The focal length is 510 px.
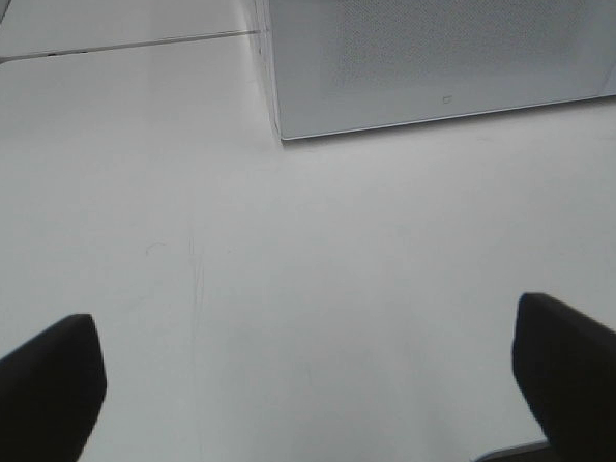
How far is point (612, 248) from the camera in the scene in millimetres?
451

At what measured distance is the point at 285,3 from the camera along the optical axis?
417 millimetres

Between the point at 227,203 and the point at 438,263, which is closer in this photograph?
the point at 438,263

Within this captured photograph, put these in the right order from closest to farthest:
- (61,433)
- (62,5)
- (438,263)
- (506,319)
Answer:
(61,433)
(506,319)
(438,263)
(62,5)

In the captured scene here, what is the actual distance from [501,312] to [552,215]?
4.82 inches

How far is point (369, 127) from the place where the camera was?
54.3 centimetres

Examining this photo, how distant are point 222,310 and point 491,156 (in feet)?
1.030

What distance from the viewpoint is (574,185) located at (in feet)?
1.638

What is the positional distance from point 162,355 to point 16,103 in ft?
1.318

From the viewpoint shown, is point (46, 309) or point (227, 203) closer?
point (46, 309)

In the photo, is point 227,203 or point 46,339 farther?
point 227,203

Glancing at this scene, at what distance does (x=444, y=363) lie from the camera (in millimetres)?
389

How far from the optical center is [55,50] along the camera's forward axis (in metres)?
0.678

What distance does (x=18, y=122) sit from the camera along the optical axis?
0.586 meters

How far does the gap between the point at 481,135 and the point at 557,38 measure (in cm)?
11.4

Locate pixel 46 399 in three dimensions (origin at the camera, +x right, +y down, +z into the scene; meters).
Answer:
(-0.049, 0.032, 0.099)

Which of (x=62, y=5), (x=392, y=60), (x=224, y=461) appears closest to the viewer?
(x=224, y=461)

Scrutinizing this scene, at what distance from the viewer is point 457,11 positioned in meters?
0.455

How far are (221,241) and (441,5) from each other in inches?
11.34

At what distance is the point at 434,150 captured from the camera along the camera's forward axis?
537 millimetres

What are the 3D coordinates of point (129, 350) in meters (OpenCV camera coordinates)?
(-0.138, 0.093, 0.403)

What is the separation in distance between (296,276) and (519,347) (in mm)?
326

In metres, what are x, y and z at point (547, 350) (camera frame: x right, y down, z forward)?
(0.050, 0.025, 0.108)
